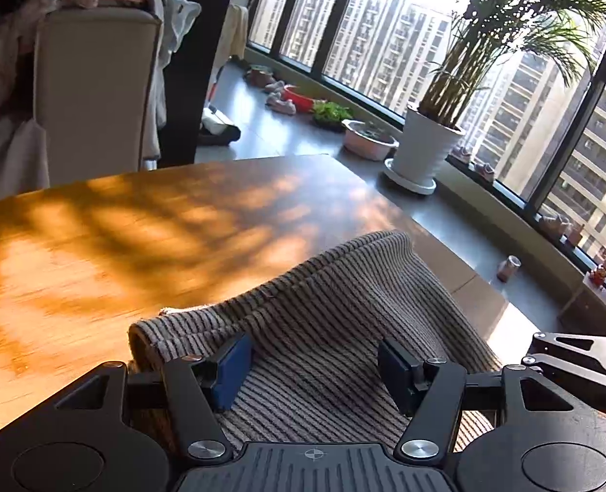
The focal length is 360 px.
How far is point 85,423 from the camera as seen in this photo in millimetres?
60

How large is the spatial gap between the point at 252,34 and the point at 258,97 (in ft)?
4.720

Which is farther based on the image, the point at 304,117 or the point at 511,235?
the point at 304,117

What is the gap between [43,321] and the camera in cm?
17.8

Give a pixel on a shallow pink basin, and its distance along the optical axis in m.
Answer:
(367,138), 2.022 m

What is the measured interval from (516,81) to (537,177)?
551mm

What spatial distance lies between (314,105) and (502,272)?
5.211 ft

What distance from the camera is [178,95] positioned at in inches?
45.47

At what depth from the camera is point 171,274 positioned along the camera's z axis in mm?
244

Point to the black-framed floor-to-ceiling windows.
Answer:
(408, 24)

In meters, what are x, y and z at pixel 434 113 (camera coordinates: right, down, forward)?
(0.662, -0.678, 1.671)

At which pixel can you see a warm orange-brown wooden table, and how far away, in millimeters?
(69, 238), 237 millimeters

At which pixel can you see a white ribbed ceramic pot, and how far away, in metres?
(427, 150), 1.719 metres

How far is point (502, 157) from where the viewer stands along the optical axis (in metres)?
1.782

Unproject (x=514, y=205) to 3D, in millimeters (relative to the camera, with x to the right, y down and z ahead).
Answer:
(1138, -228, 1708)

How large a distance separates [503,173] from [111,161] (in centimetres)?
192.2

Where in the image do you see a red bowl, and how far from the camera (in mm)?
(299, 97), 2377 mm

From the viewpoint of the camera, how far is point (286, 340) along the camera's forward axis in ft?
0.482

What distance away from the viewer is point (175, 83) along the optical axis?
1.105 metres

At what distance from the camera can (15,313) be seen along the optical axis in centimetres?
17.3

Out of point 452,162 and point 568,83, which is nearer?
point 568,83

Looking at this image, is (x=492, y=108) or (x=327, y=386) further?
(x=492, y=108)
